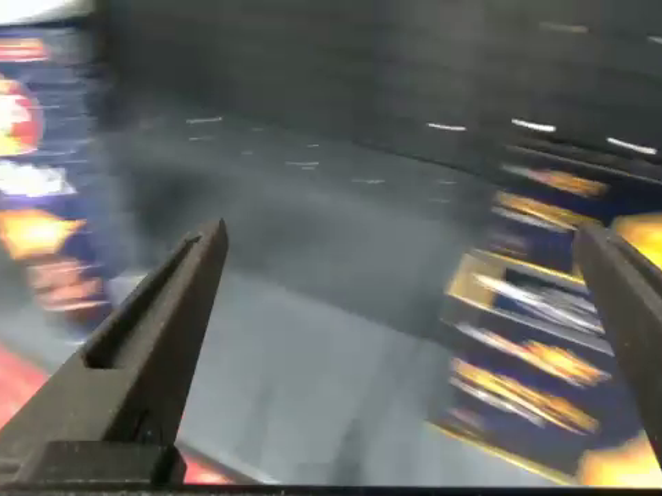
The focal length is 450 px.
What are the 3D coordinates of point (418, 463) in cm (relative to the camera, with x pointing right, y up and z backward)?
(5.1, -12.4, -25.5)

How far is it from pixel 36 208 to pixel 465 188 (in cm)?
34.7

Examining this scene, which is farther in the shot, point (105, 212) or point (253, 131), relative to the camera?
point (253, 131)

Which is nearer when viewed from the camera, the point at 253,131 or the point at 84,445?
the point at 84,445

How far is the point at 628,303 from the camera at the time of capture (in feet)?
0.298

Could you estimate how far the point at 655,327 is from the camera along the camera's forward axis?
81 mm

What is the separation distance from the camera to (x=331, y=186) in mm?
467

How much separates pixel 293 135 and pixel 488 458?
372mm

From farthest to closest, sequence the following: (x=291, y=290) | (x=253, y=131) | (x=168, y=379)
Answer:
1. (x=253, y=131)
2. (x=291, y=290)
3. (x=168, y=379)

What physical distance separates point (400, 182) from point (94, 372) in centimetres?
40.2

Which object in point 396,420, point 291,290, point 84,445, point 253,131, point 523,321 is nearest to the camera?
point 84,445

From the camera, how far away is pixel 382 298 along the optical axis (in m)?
0.359

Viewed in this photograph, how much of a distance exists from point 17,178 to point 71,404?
0.245 meters

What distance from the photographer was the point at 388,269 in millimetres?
384

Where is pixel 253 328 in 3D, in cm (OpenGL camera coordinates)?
(-5.6, -5.9, -33.9)

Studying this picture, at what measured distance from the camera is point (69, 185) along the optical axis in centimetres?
26.7

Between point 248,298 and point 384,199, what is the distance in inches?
6.75

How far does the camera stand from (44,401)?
0.072 metres

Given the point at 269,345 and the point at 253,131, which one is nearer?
the point at 269,345

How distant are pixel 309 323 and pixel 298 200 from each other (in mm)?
158

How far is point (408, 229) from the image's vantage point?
0.423 metres

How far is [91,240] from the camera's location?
0.290 m

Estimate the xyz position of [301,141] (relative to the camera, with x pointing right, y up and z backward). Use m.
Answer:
(-0.031, 0.117, -0.499)
